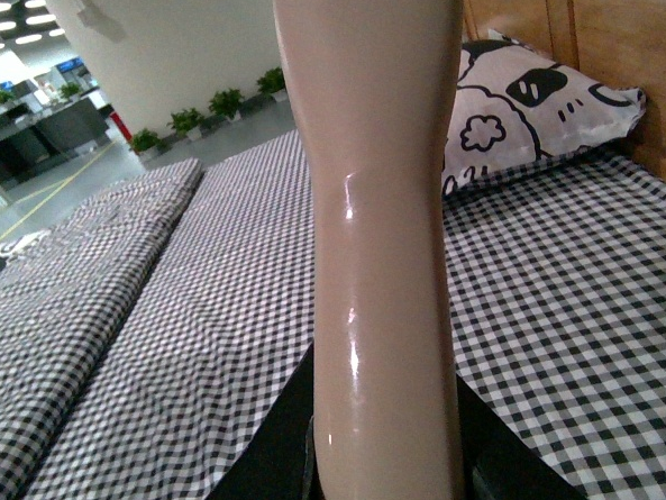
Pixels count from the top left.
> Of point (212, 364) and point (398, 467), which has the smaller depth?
Point (398, 467) is closer to the camera.
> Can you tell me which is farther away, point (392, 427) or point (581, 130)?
Point (581, 130), I'd say.
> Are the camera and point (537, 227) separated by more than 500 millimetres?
yes
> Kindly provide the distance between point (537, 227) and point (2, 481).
My estimate is 866 millimetres.
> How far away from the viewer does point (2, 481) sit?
The camera is 636 millimetres from point (2, 481).
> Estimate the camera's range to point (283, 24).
Its depth is about 98 millimetres.
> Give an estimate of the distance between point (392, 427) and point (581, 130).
The distance is about 760 millimetres.
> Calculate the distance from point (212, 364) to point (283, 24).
Close to 690 millimetres.
